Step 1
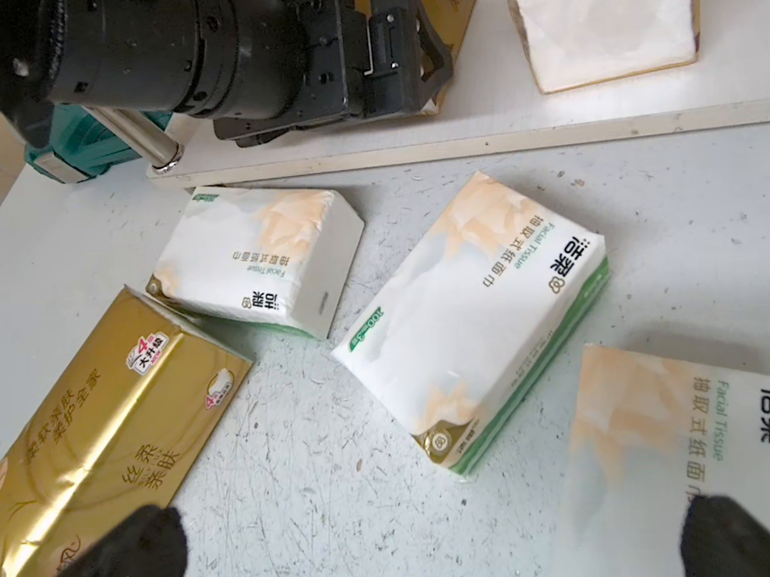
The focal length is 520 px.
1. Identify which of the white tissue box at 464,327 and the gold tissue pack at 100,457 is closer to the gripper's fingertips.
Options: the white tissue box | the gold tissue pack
the white tissue box
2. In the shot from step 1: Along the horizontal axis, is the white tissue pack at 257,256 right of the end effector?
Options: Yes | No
No
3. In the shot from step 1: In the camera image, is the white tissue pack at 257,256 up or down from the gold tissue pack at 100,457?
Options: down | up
up
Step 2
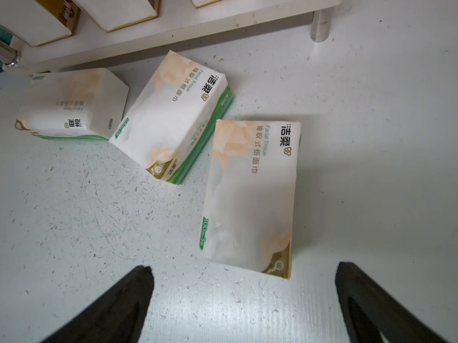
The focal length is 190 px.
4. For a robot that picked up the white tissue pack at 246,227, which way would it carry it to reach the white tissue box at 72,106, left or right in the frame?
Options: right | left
left
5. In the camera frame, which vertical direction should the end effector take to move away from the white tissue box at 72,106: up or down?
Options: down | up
down
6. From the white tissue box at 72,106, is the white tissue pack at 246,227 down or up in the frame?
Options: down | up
down
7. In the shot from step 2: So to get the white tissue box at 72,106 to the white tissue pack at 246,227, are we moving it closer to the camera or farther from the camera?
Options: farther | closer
closer
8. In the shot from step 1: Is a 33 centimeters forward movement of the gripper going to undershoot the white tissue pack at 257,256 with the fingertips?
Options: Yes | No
No
